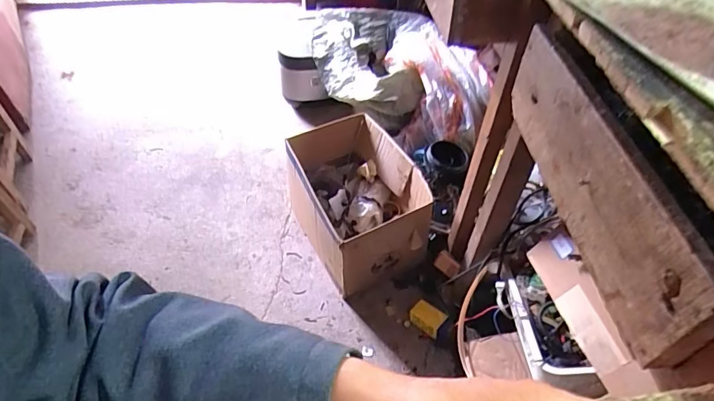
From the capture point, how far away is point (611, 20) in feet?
1.464

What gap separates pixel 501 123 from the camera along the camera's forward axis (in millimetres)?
824

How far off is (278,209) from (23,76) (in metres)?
1.057

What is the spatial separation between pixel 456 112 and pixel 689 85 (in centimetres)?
92.9

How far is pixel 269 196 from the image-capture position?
4.449 feet

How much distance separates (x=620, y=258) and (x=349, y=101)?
102.8cm

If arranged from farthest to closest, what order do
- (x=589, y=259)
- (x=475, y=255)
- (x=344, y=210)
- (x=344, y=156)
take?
(x=344, y=156), (x=344, y=210), (x=475, y=255), (x=589, y=259)

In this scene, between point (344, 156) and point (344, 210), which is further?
point (344, 156)

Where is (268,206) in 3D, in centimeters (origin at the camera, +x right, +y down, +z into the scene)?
(-25.7, 1.6, 132.7)

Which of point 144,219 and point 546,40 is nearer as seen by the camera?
point 546,40

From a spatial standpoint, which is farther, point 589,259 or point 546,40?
point 546,40

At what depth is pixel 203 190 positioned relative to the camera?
135.6cm

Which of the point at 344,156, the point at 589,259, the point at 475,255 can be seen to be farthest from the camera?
the point at 344,156

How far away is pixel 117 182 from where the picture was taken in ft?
4.401

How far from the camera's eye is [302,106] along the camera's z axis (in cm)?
154.5

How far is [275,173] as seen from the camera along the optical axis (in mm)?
1392

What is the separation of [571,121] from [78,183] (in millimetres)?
1342

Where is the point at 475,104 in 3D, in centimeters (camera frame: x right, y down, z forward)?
(33.6, -27.2, 129.8)

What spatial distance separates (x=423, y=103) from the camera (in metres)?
1.332

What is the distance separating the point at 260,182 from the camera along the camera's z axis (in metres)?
1.386

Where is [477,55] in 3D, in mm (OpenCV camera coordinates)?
(348, -421, 1328)

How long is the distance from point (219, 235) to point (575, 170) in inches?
38.16

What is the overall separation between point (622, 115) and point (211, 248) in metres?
1.022
